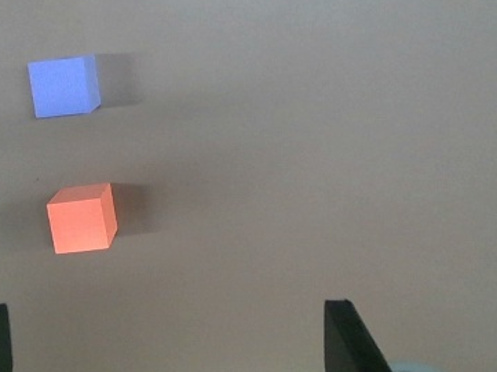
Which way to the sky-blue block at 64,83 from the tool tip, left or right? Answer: Easy: left.
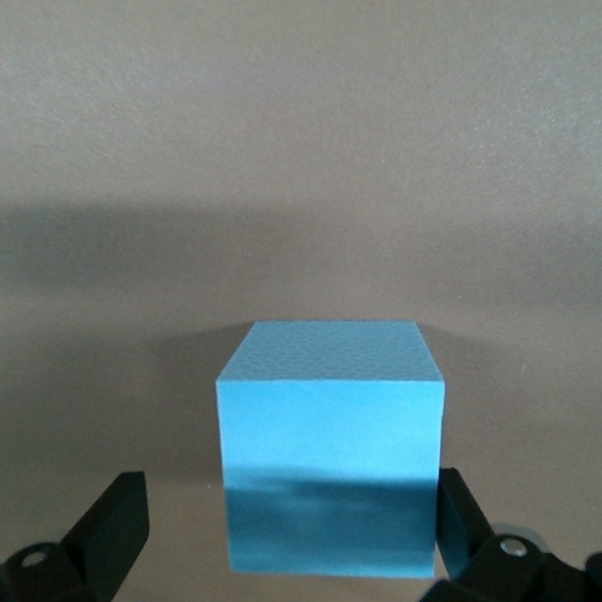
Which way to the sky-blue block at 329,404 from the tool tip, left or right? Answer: Easy: right.
